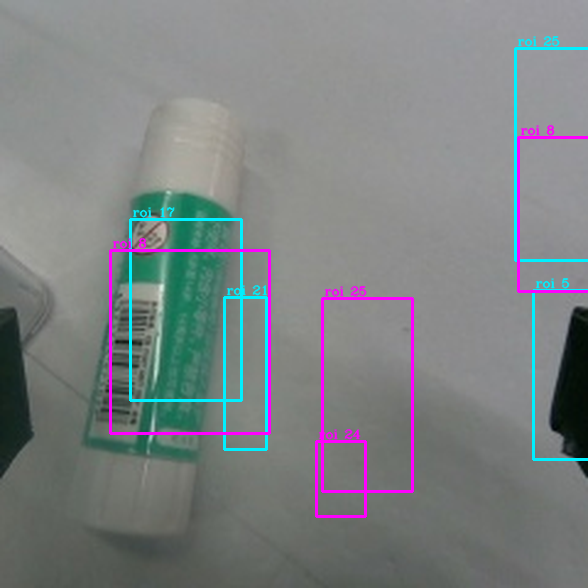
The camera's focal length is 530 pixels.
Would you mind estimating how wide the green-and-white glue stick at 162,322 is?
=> 2 cm.
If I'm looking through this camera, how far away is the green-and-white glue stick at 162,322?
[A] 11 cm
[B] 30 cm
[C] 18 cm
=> [A] 11 cm
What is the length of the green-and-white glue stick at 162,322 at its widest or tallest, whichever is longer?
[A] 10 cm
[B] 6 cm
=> [A] 10 cm
